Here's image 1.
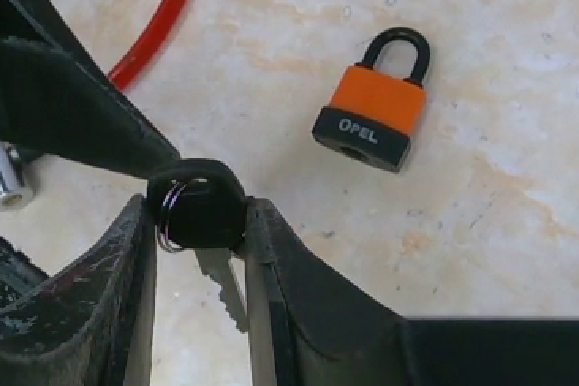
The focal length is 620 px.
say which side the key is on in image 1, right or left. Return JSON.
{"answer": "left"}
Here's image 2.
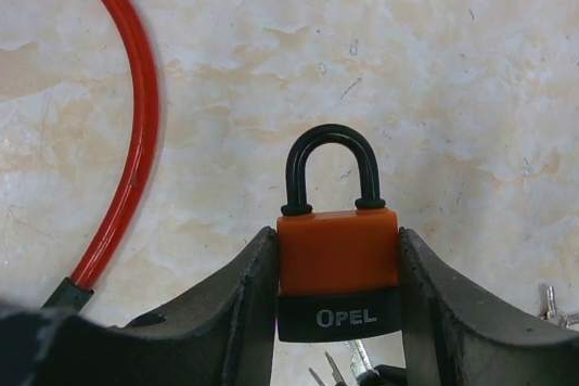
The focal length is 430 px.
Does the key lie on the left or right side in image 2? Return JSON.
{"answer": "right"}
